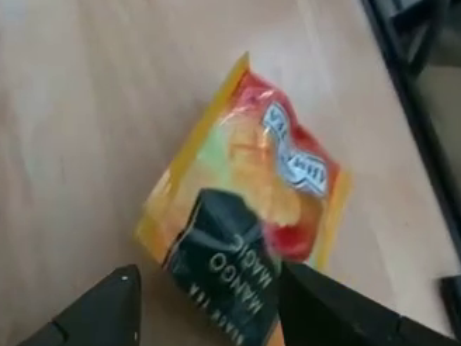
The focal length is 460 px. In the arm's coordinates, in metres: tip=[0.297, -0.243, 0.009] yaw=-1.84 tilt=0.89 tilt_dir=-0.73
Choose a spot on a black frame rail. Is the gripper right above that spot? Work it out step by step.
Black frame rail: at (420, 121)
Where the gripper would land: (206, 275)
Gap right in the image ≈ 0.109 m
Gap up in the image ≈ 0.077 m
Image right, in the arm's axes = (cos(yaw), sin(yaw)) = (cos(-1.84), sin(-1.84)) = (-0.266, -0.964)
Image up, in the arm's axes = (-sin(yaw), cos(yaw)) = (0.964, -0.266)
Move = gap right * image right + gap up * image up = 0.109 * (-0.266, -0.964) + 0.077 * (0.964, -0.266) = (0.045, -0.126) m
New position = tip + move = (0.297, -0.243) + (0.045, -0.126) = (0.342, -0.369) m
Length of the move = sqrt(0.045^2 + (-0.126)^2) = 0.134 m
Lined up (within 0.02 m)? 0.134 >= 0.02, so no
